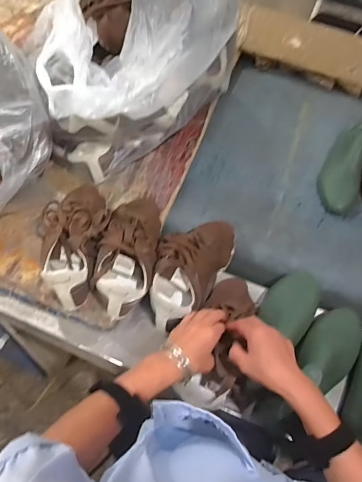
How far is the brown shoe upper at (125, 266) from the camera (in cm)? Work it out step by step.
Endpoints: (139, 198), (113, 320)
True size ≈ 23.0 cm
Size in pixels = √((139 − 113)² + (320 − 198)²) = 125 px
Focal length ≈ 370 px
Depth = focal length × true size / size in pixels = 370 × 23.0 / 125 = 68.1 cm
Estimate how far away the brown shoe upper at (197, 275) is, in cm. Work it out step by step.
Endpoints: (190, 230), (170, 330)
True size ≈ 19.0 cm
Size in pixels = √((190 − 170)² + (330 − 230)²) = 102 px
Depth = focal length × true size / size in pixels = 370 × 19.0 / 102 = 68.9 cm
